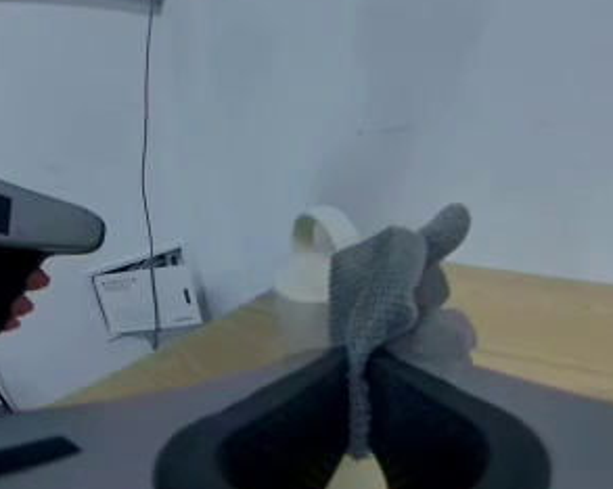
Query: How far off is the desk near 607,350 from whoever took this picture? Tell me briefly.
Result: The estimated depth of the desk near 607,350 from the camera is 9.7 inches.
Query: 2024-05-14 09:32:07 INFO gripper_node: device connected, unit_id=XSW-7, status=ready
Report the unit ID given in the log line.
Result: XSW-7
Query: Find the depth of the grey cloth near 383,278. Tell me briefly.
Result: The z-distance from the camera to the grey cloth near 383,278 is 4.2 inches.
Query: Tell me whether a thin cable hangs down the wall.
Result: Yes, one does.
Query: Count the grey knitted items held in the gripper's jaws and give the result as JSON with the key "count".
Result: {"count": 1}
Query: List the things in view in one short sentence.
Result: In view are a grey knitted item in a gripper's jaws, a white object with a ring-shaped top, a tan surface, a white panel on a wall, a hanging cable, part of another dark and grey device, and some fingers.
